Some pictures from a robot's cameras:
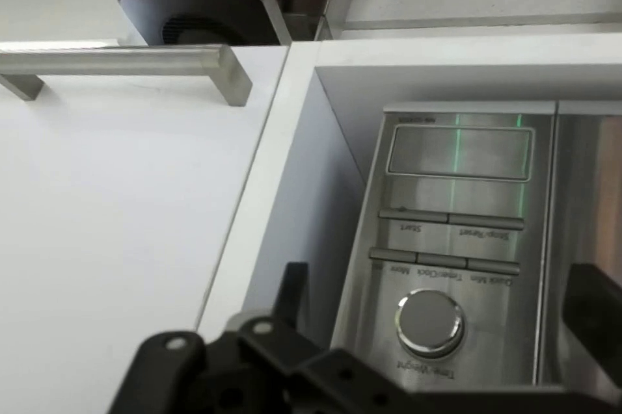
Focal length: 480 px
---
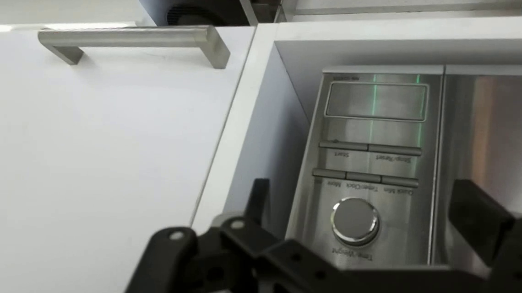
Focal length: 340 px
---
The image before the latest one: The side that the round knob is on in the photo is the right.
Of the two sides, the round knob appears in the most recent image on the right.
